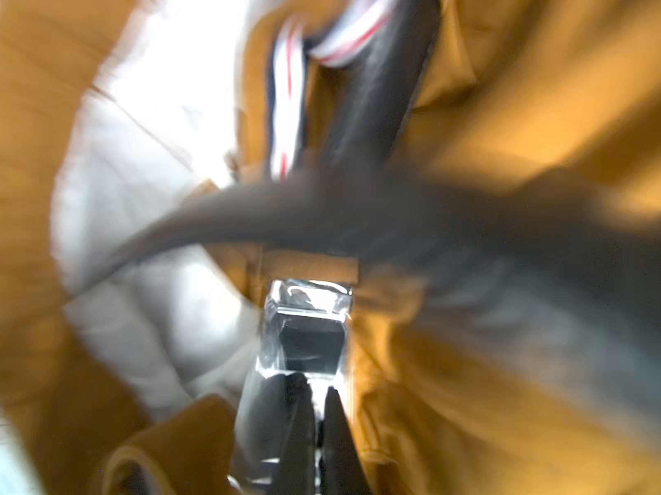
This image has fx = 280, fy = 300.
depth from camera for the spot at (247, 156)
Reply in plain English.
The distance between the lens and the spot at (247, 156) is 13.0 cm.

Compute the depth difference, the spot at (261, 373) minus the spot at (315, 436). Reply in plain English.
The depth offset of the spot at (261, 373) relative to the spot at (315, 436) is 2.2 cm.

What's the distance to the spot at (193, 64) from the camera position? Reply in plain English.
In this image, the depth of the spot at (193, 64) is roughly 12.1 cm.

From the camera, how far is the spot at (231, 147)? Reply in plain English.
Looking through the camera, the spot at (231, 147) is about 13.0 cm away.

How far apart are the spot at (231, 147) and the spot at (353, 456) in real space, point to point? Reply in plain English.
The spot at (231, 147) and the spot at (353, 456) sit about 12.3 cm from each other.

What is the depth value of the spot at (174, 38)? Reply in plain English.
The estimated depth of the spot at (174, 38) from the camera is 11.8 cm.

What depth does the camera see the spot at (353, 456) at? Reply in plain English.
In camera coordinates, the spot at (353, 456) has a depth of 6.7 cm.

